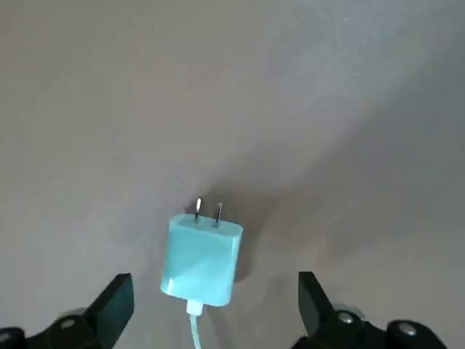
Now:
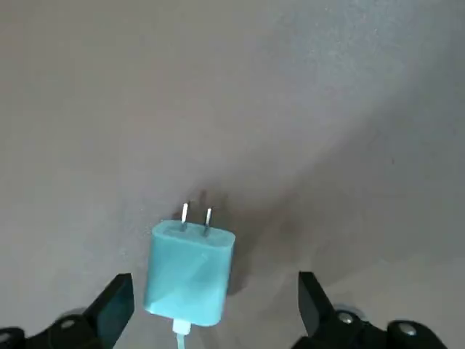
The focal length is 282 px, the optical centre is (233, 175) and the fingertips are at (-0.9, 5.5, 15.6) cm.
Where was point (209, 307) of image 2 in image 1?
[220, 289]
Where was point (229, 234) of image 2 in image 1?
[238, 226]
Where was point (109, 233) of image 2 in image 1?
[127, 226]
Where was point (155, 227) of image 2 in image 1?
[171, 219]
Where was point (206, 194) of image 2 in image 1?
[215, 191]
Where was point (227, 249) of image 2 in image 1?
[235, 239]
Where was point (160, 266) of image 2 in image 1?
[176, 253]
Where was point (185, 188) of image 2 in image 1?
[195, 185]
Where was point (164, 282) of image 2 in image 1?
[179, 267]
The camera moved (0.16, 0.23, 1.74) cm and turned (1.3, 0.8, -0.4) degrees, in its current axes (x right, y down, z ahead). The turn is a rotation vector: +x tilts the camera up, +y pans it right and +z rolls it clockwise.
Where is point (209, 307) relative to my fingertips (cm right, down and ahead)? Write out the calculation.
Match in image 1: (220, 289)
Lens distortion: small
Corrected for the turn = (220, 289) rotated by (-1.3, -0.8, 0.4) degrees = (215, 296)
Disparity in y = 296 − 307 = -11 px
Pixels from centre = 296 − 175 = 121 px
Depth = (focal length × move down − pixels from centre × move ahead) ÷ disparity = (282 × 0.23 − 121 × 1.74) ÷ (-11) = (64.86 − 210.54) ÷ (-11) = -145.68 ÷ (-11) = 13.2 cm
Right of the camera = (x − centre x) × depth ÷ focal length = (209 − 233) × 13.2 ÷ 282 = -1.1 cm
Down from the camera = (y − centre y) × depth ÷ focal length = (307 − 175) × 13.2 ÷ 282 = 6.2 cm
From the fingertips = (right, down, depth) − fingertips = (-1.1, 6.2, 13.2) − (-0.9, 5.5, 15.6) = (-0.2, 0.7, -2.4) cm
Between the fingers? yes
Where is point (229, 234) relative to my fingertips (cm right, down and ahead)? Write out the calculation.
Match in image 1: (238, 226)
Lens distortion: small
Corrected for the turn = (238, 226) rotated by (-1.3, -0.8, 0.4) degrees = (234, 233)
Disparity in x = 234 − 229 = 5 px, too small to triangulate
Depth ≈ 15.2 cm
Right of the camera = (x − centre x) × depth ÷ focal length = (229 − 233) × 15.2 ÷ 282 = -0.2 cm
Down from the camera = (y − centre y) × depth ÷ focal length = (234 − 175) × 15.2 ÷ 282 = 3.2 cm
From the fingertips = (right, down, depth) − fingertips = (-0.2, 3.2, 15.2) − (-0.9, 5.5, 15.6) = (0.7, -2.3, -0.4) cm
Between the fingers? no
